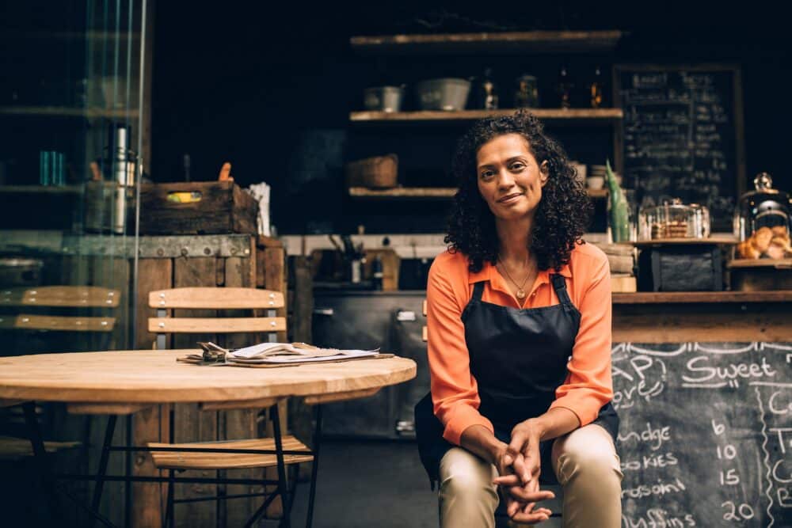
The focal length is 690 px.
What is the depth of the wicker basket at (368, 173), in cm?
477.3
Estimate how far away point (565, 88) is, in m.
4.945
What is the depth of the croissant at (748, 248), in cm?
260.5
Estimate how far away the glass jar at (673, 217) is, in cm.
292.6
